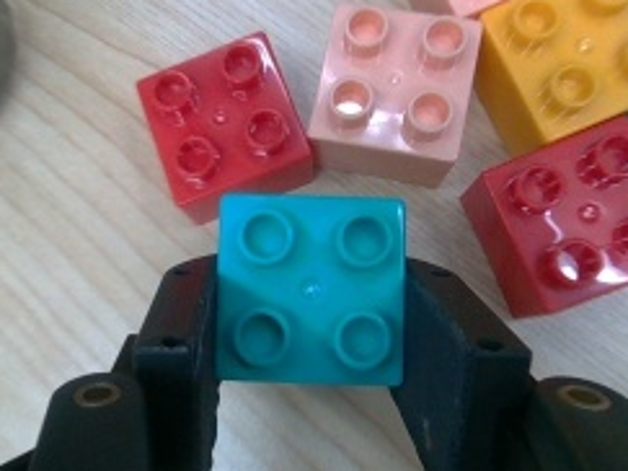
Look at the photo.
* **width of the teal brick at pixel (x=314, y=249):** 3.1 centimeters
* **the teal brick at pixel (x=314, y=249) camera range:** 9.5 centimeters
